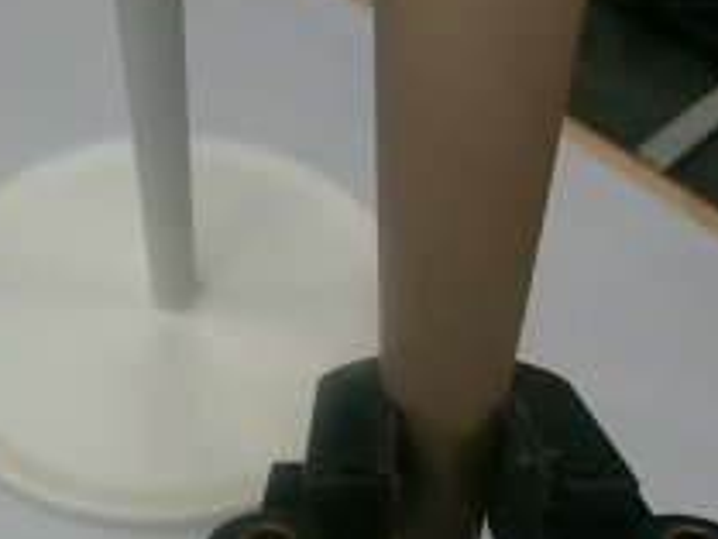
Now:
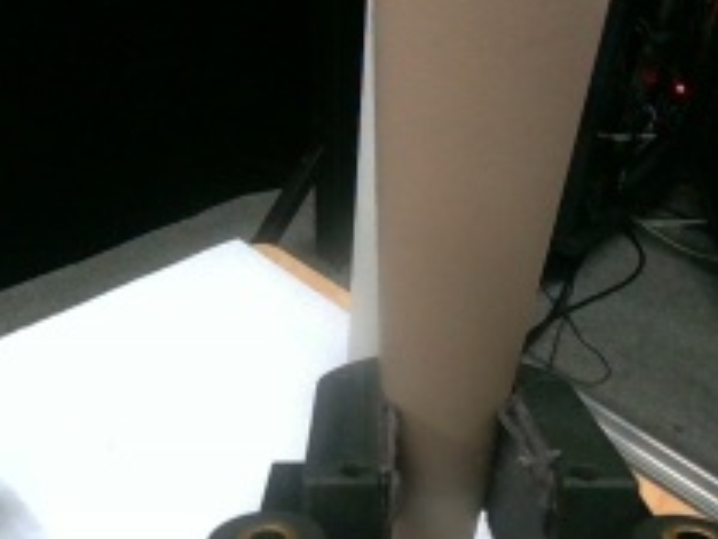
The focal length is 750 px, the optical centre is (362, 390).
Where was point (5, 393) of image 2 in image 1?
out of view
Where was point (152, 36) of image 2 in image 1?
out of view
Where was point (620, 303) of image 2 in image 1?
hidden
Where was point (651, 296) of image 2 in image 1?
hidden
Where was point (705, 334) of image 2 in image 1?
[614, 79]
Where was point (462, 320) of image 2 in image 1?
moved
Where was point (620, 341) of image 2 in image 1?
hidden
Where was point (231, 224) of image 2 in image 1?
out of view
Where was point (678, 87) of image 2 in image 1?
out of view
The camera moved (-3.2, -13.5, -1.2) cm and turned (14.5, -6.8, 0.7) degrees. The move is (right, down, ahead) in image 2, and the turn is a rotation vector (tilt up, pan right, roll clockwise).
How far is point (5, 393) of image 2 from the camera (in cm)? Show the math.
In image 1: out of view, so can't triangulate
Depth ≈ 53.6 cm
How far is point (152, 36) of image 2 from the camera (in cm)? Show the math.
In image 1: out of view, so can't triangulate
Depth ≈ 149.2 cm
